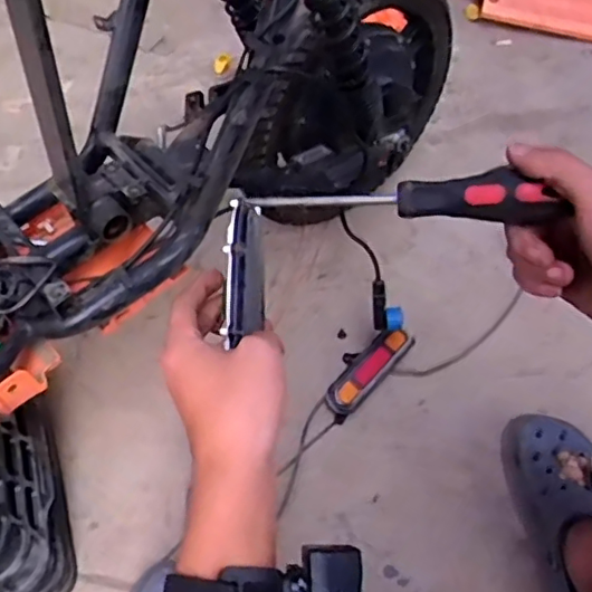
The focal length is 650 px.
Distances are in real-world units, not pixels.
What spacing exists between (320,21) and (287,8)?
103 millimetres

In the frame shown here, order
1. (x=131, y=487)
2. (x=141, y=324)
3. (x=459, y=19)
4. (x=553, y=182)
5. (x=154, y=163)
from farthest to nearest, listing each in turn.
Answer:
(x=459, y=19), (x=141, y=324), (x=131, y=487), (x=154, y=163), (x=553, y=182)

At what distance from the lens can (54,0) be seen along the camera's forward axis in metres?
1.530

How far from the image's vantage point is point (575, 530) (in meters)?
0.760

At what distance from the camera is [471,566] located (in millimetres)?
806

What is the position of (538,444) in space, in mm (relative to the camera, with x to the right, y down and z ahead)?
(298, 182, 841)

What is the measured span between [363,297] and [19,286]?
548mm

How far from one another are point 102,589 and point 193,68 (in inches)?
38.62

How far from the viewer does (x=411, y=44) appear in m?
0.982

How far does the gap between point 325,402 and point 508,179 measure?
55.5 centimetres

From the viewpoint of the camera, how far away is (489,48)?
56.67 inches

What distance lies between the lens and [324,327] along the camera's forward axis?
980 mm

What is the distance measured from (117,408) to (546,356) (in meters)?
0.611

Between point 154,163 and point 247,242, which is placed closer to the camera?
point 247,242

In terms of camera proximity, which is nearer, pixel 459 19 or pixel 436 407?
pixel 436 407

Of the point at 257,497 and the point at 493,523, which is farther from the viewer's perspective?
the point at 493,523

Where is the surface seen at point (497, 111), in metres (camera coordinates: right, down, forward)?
(0.374, -0.345, 1.236)

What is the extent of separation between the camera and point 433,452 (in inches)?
35.21

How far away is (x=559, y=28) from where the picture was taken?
146.0 cm

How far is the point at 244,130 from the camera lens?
62.8 centimetres

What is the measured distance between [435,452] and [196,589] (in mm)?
641

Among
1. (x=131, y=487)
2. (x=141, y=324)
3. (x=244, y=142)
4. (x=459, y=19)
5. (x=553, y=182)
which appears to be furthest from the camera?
(x=459, y=19)

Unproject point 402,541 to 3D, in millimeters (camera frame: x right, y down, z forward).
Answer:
(131, 304, 834)
